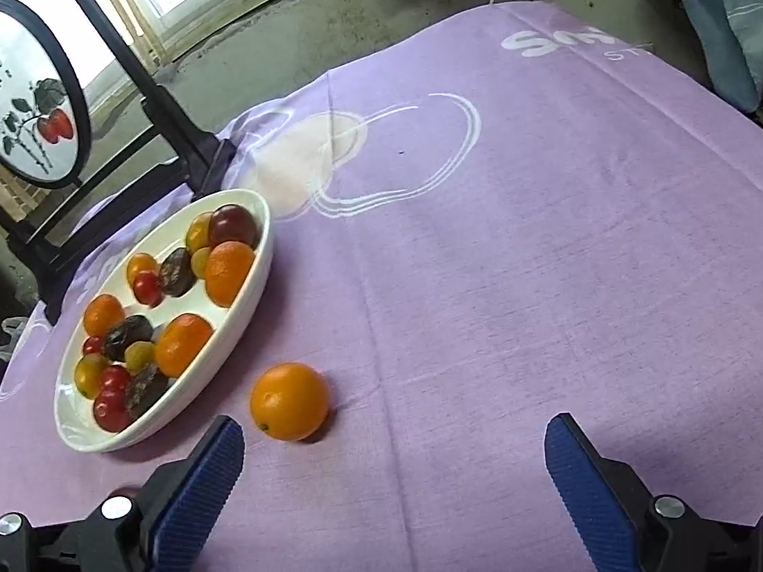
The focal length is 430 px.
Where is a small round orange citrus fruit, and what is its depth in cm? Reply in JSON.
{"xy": [290, 400], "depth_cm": 18.7}
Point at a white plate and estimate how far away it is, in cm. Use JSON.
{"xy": [79, 431], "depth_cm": 25.3}
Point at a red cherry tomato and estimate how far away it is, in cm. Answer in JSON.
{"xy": [148, 287], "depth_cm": 33.2}
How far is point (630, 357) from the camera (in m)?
0.155
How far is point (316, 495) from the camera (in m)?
0.181
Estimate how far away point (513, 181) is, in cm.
24.2
